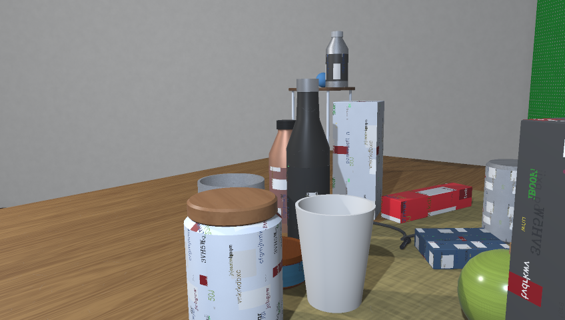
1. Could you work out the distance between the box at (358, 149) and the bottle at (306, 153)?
7 in
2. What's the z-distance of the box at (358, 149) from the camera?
27 in
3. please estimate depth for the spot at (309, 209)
18 in
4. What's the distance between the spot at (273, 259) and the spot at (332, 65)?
30 in
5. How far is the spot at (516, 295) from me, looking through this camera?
11 in
